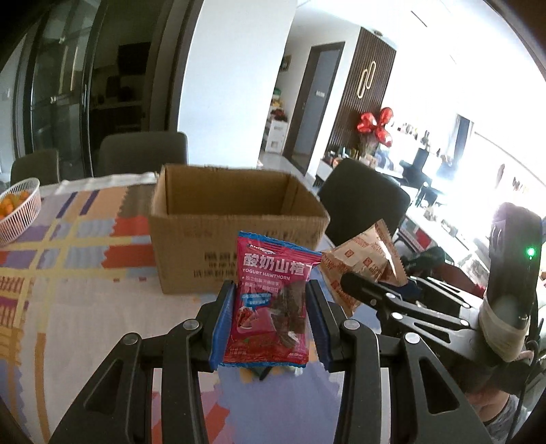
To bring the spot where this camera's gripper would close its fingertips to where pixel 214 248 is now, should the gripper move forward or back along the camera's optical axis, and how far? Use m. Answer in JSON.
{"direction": "forward", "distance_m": 0.119}

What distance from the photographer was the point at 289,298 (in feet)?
0.374

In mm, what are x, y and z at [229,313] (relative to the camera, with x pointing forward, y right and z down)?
(96, -20, 39)

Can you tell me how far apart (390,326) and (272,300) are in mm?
70

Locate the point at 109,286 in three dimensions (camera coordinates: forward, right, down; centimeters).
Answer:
(26.1, -26.5, 8.8)

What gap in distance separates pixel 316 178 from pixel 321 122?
771 mm

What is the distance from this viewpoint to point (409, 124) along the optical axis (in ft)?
7.886

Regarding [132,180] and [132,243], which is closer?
[132,243]

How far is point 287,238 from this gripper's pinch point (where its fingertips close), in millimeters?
145

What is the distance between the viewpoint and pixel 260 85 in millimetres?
1126

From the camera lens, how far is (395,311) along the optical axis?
0.369 feet

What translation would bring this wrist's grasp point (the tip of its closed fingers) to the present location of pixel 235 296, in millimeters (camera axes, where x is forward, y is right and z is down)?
(-20, -19, 1)

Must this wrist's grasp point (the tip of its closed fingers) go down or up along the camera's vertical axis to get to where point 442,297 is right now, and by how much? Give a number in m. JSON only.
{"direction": "down", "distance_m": 0.022}

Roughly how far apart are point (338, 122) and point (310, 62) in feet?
4.835

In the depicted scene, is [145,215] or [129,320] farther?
[145,215]

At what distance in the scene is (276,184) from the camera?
37.9 centimetres

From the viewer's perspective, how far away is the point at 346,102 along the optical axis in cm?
205.2

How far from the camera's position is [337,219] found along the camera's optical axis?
82.9cm

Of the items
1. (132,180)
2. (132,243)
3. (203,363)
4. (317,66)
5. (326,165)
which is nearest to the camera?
(203,363)

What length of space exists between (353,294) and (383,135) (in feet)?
8.793

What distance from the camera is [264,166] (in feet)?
9.728

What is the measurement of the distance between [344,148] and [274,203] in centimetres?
242.3

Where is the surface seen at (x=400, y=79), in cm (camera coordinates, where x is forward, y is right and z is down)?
(190.6, 180.4, -213.2)

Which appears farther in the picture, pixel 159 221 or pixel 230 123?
pixel 230 123

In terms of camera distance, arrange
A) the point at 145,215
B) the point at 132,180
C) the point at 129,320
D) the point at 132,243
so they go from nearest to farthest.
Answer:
the point at 129,320 → the point at 132,243 → the point at 145,215 → the point at 132,180

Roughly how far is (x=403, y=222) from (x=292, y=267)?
2135 millimetres

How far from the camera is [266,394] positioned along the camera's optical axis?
8.09 inches
